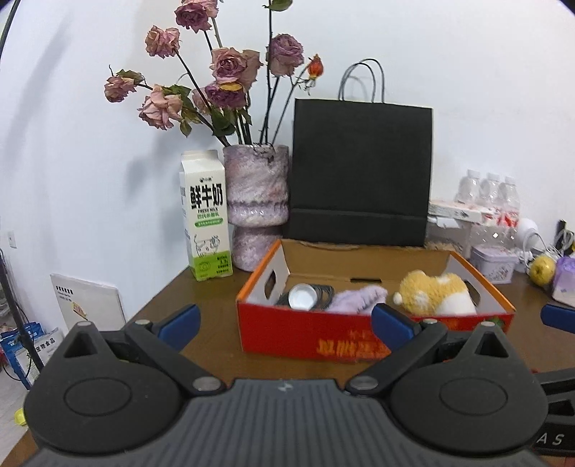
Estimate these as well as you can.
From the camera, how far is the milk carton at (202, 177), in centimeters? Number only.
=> 43.4
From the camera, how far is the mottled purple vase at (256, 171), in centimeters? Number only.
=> 45.2
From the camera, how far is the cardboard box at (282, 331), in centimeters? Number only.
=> 27.2
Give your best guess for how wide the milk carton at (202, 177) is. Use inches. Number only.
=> 3.0
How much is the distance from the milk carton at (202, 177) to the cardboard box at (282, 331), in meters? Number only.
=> 0.295
